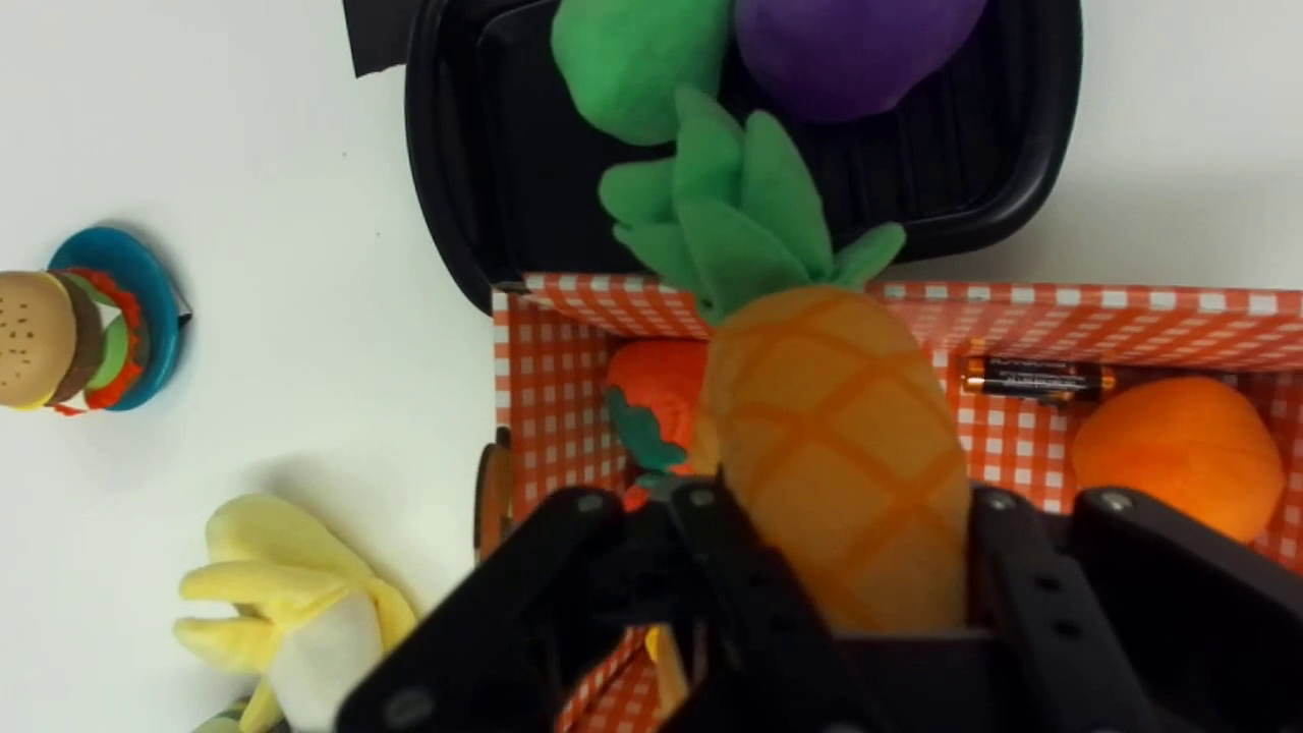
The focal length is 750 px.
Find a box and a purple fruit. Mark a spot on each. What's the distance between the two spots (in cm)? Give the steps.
Box: at (567, 317), depth ≈ 25.7 cm
Purple fruit: at (839, 54), depth ≈ 24.1 cm
Difference in the image plane ≈ 12.3 cm
Depth difference = 25.7 − 24.1 = 1.6 cm
Total distance = √(difference in the image plane² + depth difference²) = √(12.3² + 1.6²) = 12.4 cm
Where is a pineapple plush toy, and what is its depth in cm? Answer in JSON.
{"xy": [826, 431], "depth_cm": 13.0}
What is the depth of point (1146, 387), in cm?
25.0
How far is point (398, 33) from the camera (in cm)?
35.2
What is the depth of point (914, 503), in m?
0.12
